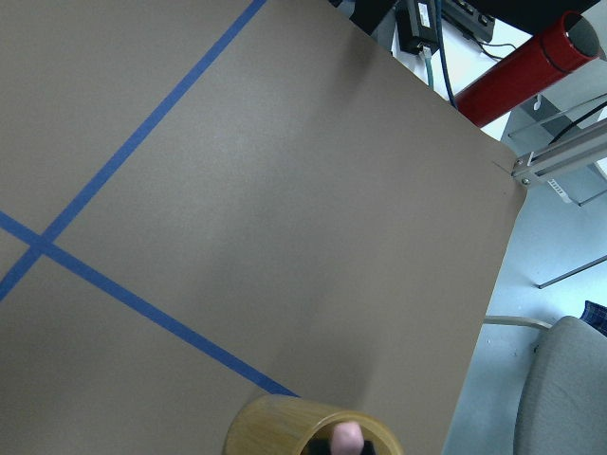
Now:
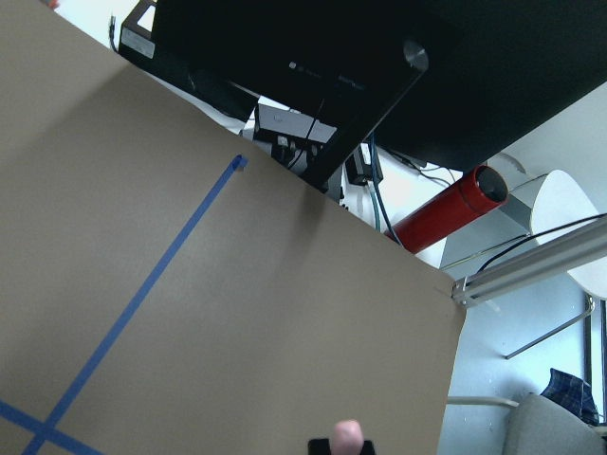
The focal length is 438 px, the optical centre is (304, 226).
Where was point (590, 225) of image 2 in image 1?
out of view
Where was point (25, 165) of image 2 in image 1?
out of view
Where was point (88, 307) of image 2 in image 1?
[95, 121]
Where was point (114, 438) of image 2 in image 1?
[120, 264]
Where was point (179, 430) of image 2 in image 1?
[194, 267]
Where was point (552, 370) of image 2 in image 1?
[587, 302]
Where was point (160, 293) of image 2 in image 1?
[178, 119]
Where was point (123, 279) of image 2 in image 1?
[136, 96]
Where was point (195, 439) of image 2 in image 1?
[212, 278]
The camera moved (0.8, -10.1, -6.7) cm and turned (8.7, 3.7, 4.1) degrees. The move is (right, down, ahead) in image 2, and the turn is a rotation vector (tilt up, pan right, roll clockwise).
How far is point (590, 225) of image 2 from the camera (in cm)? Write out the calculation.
Match in image 1: out of view, so can't triangulate
Depth by eye ~ 48.6 cm
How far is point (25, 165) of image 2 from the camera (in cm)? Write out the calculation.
Match in image 1: out of view, so can't triangulate
Depth by eye ~ 46.9 cm
